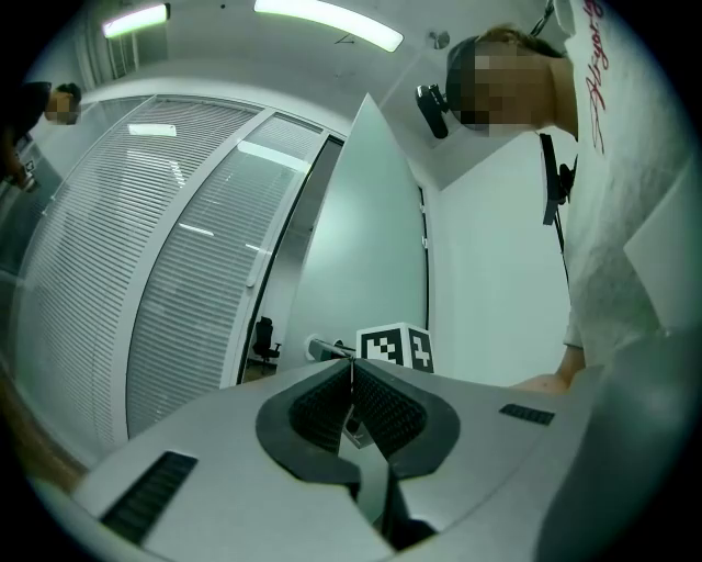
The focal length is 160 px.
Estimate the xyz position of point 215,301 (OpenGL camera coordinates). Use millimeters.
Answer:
(-469, -76, -479)

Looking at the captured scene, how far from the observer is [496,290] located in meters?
0.775

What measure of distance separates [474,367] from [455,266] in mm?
681

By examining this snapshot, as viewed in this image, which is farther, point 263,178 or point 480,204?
point 480,204

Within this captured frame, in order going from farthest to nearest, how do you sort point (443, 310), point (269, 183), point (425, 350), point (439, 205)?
1. point (439, 205)
2. point (443, 310)
3. point (269, 183)
4. point (425, 350)

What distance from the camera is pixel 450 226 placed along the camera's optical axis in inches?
47.46

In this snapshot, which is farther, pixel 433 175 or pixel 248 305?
pixel 433 175

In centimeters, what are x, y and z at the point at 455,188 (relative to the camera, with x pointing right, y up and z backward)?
(94.7, 82.4, -123.9)

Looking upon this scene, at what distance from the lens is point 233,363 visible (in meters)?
0.443

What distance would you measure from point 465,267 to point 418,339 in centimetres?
108.3

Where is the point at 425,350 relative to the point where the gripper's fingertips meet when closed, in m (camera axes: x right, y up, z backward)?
(0.086, -0.038, -0.081)

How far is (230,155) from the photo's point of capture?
61.7 centimetres

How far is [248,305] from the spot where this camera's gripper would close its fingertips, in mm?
540

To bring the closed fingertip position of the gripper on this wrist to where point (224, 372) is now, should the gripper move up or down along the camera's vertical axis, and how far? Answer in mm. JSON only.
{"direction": "down", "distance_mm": 255}

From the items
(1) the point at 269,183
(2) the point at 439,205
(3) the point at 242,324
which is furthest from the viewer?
(2) the point at 439,205

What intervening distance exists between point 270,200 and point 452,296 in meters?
1.200

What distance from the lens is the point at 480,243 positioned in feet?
3.075

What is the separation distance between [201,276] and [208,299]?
0.300 feet

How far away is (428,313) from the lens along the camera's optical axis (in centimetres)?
88.2

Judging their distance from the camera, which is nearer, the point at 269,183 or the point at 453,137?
the point at 269,183

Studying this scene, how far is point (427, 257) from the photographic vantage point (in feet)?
3.350

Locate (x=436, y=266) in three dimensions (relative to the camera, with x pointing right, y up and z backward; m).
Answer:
(0.558, 0.086, -1.013)

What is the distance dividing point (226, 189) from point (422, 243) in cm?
114.2

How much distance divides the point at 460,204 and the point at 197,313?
5.778ft

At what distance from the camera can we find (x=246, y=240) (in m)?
0.575

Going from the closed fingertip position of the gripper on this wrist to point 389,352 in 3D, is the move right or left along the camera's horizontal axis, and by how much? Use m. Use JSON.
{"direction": "right", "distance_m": 0.037}

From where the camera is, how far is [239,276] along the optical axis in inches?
21.08
